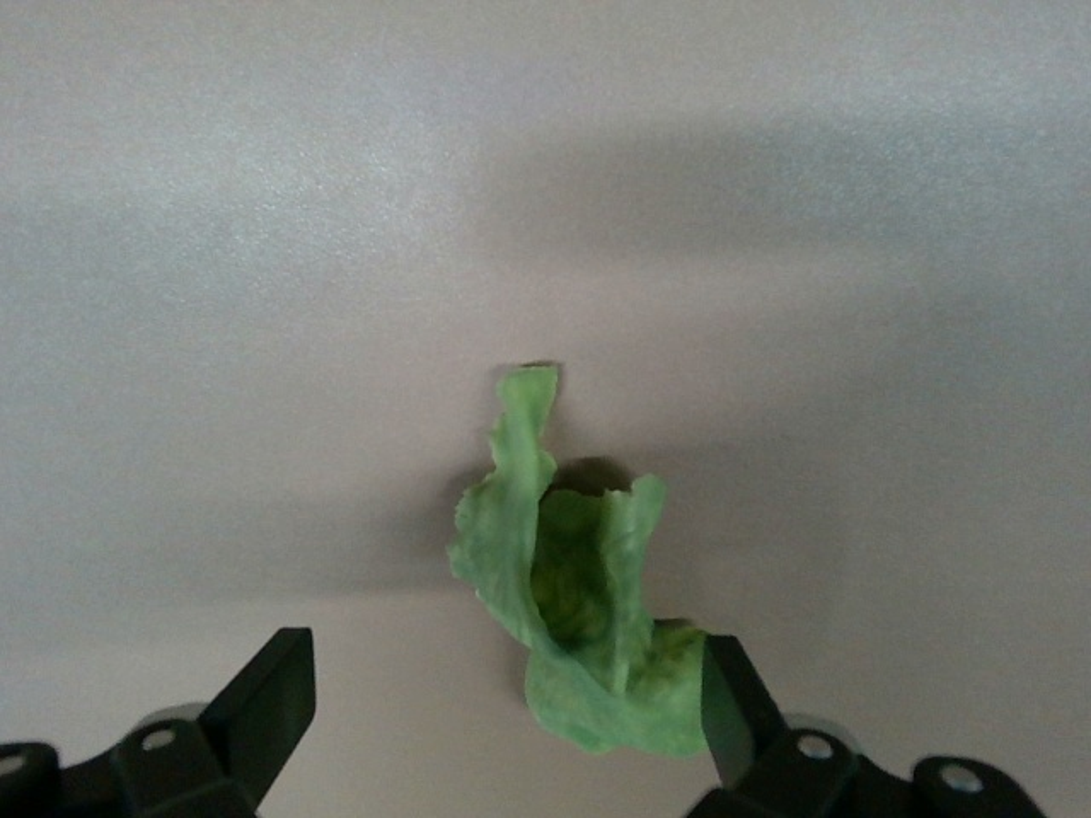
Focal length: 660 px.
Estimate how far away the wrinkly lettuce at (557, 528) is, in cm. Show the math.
Physical size ≈ 11.2 cm
Edge pixels: (516, 371), (616, 746)
Size in pixels = √((616 − 516)² + (746 − 371)²) = 388 px
Distance from the camera = focal length × physical size ÷ size in pixels = 660 × 11.2 ÷ 388 = 19.1 cm
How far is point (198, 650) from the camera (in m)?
0.227
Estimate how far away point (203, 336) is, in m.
0.193
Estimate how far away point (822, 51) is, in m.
0.169
